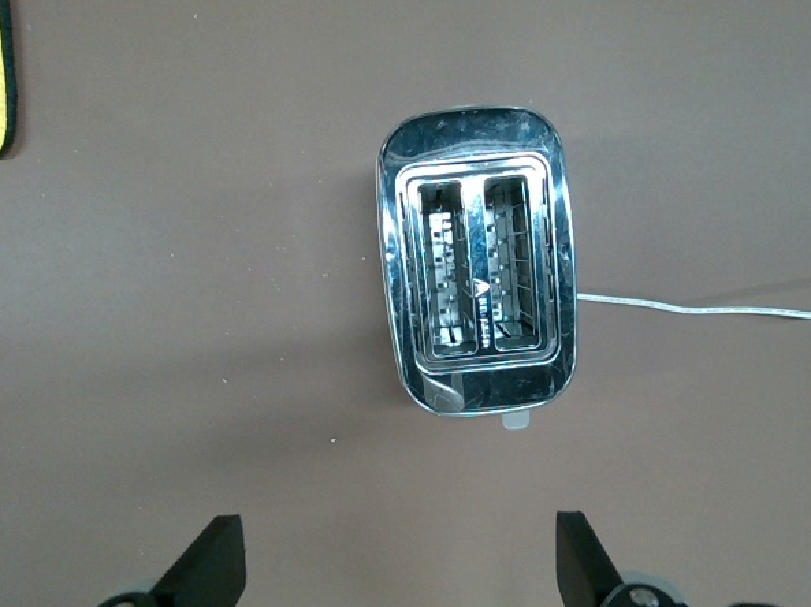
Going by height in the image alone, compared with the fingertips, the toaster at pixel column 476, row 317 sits higher.
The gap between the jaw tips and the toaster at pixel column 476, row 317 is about 0.289 m.
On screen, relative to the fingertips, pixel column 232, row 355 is higher.
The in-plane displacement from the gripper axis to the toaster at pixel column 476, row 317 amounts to 0.047 m right and 0.038 m up.
